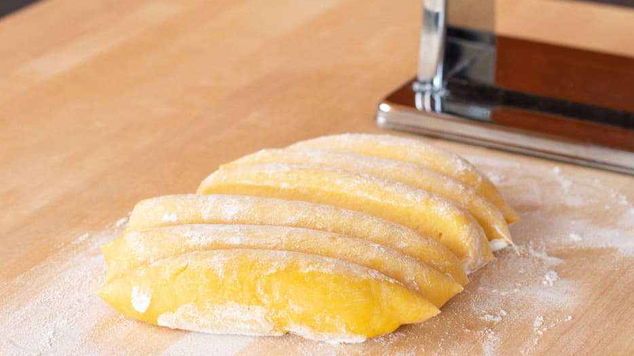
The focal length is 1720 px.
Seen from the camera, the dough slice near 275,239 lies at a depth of 26.9 inches.
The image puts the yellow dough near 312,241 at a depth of 26.8 inches.
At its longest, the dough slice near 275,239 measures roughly 5.6 inches.
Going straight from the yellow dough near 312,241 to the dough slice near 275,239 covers 0.6 inches.
